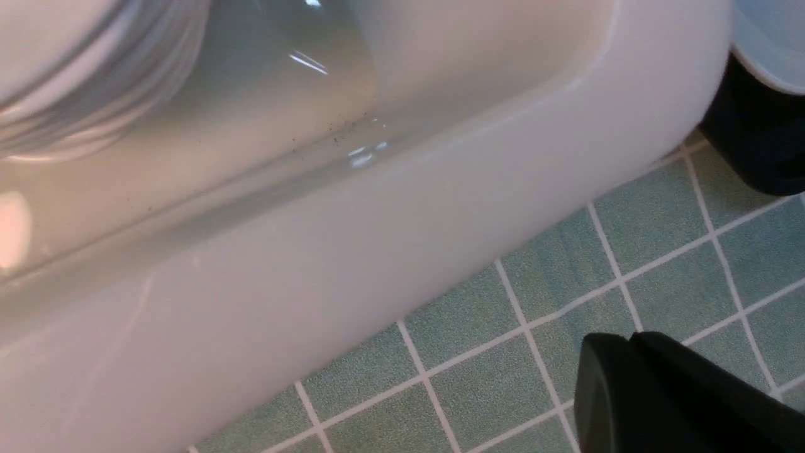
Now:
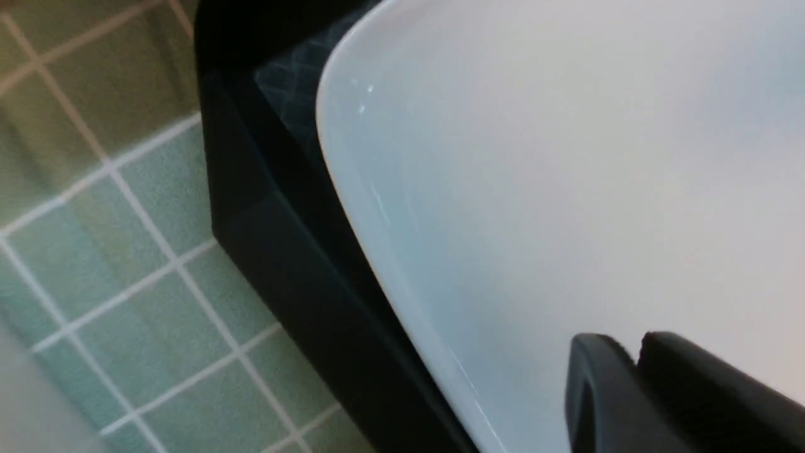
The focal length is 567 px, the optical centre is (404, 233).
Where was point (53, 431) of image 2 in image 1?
out of view
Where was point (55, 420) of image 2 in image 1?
out of view
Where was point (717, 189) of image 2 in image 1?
out of view
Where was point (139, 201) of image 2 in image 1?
out of view
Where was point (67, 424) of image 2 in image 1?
out of view
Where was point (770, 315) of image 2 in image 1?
out of view
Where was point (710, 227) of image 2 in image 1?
out of view
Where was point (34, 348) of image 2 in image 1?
out of view
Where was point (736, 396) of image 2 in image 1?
on the gripper
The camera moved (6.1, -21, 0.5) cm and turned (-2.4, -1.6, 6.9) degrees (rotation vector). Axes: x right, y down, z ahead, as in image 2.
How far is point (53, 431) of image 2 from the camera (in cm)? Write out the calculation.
Same point in image 1: out of view, so can't triangulate
Depth ≈ 21.0 cm
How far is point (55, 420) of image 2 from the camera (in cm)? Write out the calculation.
Same point in image 1: out of view, so can't triangulate
Depth ≈ 20.9 cm
